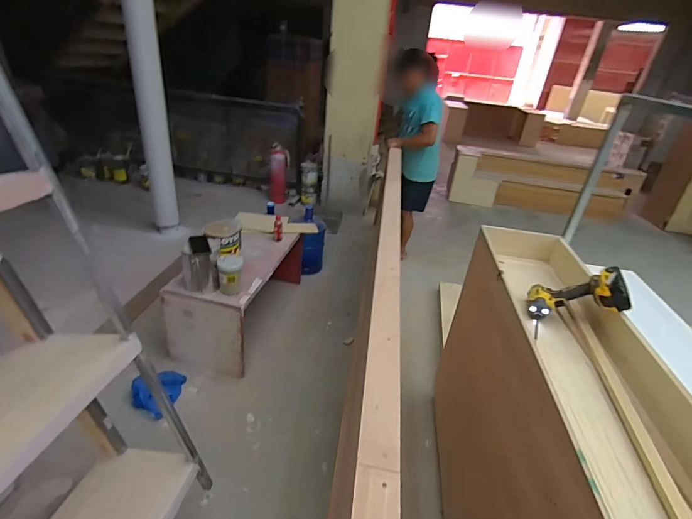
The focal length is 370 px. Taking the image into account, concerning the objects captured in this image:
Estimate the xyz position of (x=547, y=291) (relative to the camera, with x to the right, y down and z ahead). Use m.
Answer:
(0.593, 0.095, 1.083)

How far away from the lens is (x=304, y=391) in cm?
172.0

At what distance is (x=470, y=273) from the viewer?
55.69 inches

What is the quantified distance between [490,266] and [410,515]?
107.0cm

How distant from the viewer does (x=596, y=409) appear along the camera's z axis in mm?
795

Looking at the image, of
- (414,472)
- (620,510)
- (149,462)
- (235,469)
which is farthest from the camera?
(414,472)

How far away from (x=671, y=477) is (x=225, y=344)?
4.914ft

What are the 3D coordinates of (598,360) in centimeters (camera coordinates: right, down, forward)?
(62.6, 25.0, 91.2)

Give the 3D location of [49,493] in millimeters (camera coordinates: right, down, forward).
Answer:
(-1055, 832, 1308)

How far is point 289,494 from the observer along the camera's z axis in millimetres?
1368

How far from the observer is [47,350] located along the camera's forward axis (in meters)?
0.917

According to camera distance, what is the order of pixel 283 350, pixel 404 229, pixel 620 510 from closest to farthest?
pixel 620 510, pixel 283 350, pixel 404 229

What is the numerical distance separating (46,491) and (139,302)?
97.4 centimetres

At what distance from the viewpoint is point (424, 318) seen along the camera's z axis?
6.511 feet

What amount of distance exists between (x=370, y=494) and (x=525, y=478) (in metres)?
0.358

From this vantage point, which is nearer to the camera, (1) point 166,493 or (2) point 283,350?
(1) point 166,493

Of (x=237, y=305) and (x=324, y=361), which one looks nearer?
(x=237, y=305)

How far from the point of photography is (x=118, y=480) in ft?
3.654

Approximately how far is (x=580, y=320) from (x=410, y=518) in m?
1.044

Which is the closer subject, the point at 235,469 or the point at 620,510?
the point at 620,510

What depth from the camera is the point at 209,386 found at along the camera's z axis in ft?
5.405

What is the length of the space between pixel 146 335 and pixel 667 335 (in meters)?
2.121

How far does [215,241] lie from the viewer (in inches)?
64.01
